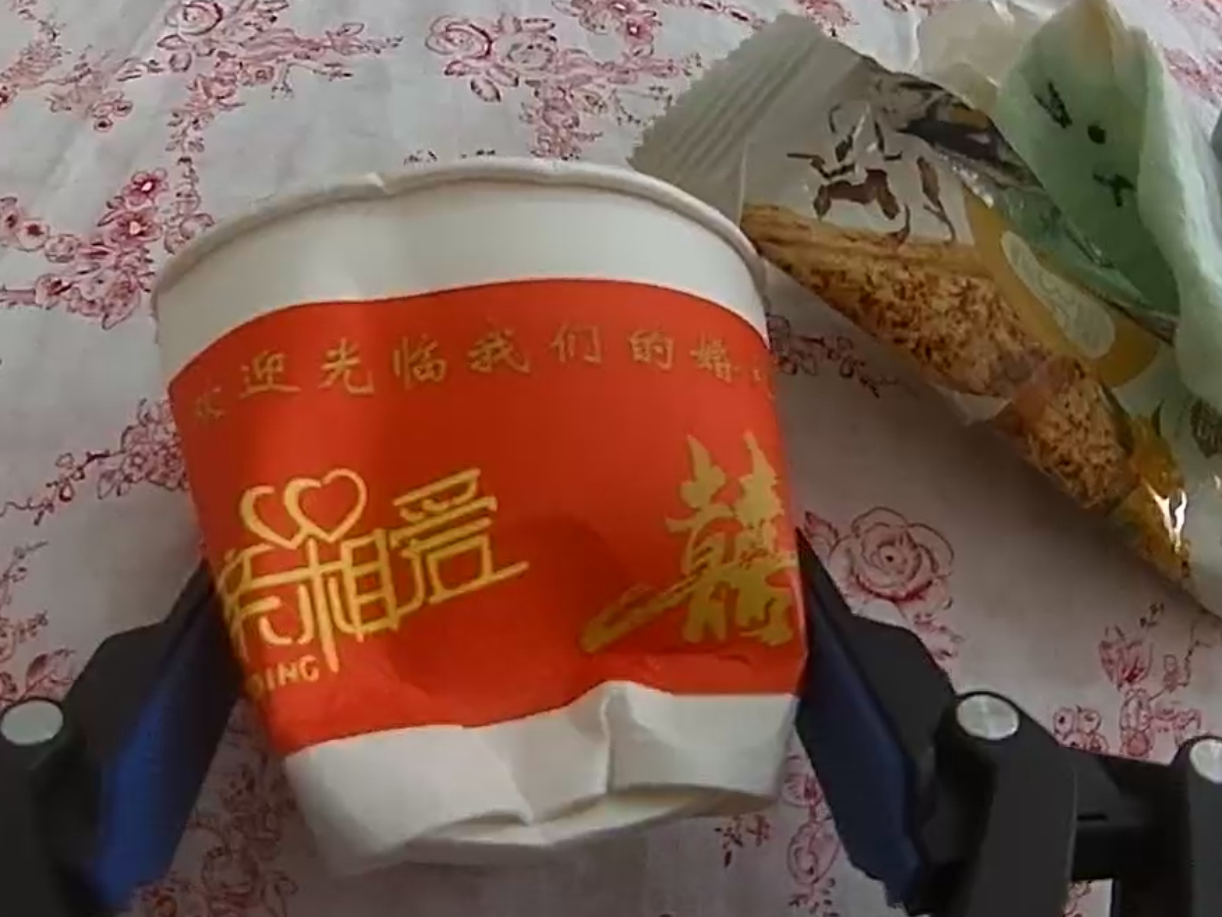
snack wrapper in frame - Y
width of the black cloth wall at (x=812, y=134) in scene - Not in view
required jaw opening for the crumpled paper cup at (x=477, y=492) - 2.6 inches
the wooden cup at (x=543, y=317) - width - Not in the image
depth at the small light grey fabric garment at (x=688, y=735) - Not visible
